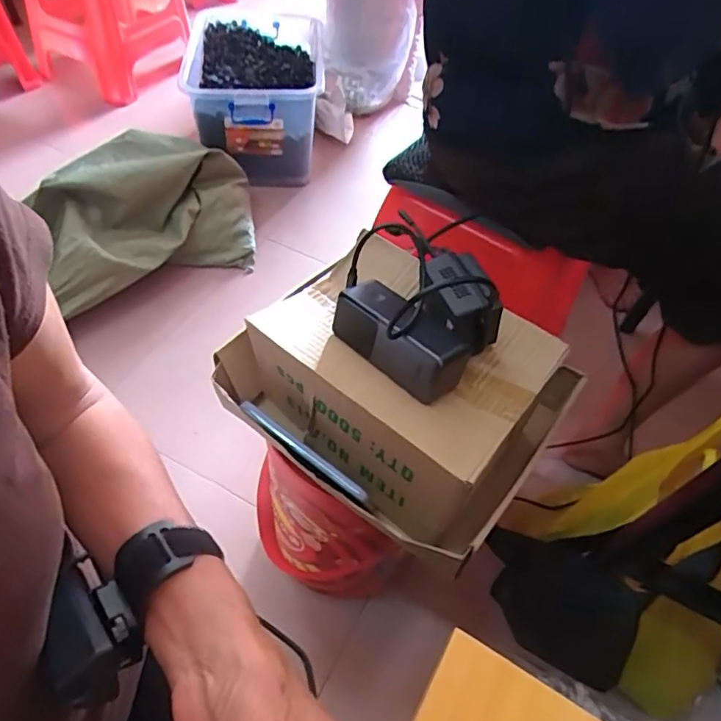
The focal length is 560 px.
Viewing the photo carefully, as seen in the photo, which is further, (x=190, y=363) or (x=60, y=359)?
(x=190, y=363)

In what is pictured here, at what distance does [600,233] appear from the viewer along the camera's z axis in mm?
671

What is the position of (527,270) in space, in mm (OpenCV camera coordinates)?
(215, -116, 731)

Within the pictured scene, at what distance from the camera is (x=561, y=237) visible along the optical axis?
688mm

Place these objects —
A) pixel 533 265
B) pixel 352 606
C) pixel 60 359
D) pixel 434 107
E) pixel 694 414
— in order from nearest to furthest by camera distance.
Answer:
pixel 60 359
pixel 434 107
pixel 533 265
pixel 352 606
pixel 694 414

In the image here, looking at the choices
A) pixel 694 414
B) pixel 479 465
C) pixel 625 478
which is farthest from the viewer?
pixel 694 414

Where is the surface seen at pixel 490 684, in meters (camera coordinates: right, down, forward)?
(0.085, 0.211, 0.369)

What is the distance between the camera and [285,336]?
53.2 cm

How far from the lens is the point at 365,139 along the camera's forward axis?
1.531m

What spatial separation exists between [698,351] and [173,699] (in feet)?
2.605

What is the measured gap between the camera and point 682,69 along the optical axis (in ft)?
1.744

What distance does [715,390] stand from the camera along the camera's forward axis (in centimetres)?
97.5

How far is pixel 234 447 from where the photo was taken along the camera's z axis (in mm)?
1160

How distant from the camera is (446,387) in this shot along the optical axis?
0.514 meters

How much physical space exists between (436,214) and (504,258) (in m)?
0.105

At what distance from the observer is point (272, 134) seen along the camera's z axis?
124.4cm

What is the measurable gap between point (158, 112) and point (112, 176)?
2.494 feet

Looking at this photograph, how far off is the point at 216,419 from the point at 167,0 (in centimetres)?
122.1

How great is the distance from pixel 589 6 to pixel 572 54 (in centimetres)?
14.3

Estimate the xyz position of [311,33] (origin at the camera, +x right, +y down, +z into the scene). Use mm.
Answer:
(-117, -774, 1323)

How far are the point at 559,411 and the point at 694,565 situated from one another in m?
0.213

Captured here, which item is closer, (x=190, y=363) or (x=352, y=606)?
(x=352, y=606)

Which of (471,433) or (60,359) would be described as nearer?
(60,359)
